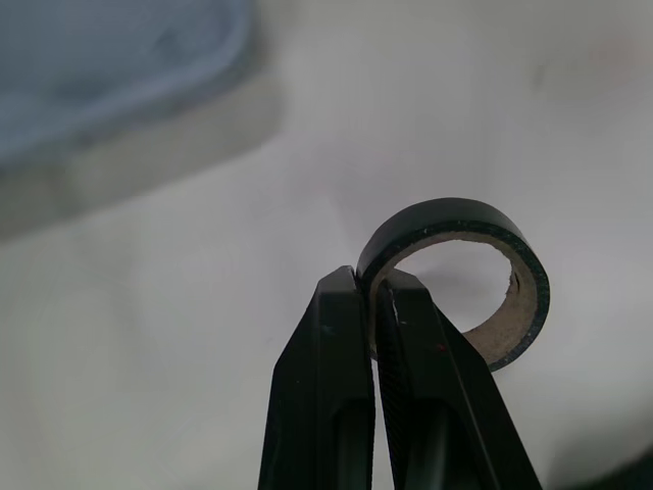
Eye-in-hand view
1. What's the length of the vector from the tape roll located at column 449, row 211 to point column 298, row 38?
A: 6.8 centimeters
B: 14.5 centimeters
A
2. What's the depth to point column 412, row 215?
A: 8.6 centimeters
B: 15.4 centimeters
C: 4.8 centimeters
A
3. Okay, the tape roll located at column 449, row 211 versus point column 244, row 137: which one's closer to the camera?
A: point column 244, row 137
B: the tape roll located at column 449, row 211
B
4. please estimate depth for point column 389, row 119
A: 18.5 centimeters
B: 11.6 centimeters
B
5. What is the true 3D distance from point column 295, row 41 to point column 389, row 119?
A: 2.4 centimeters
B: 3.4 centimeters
B
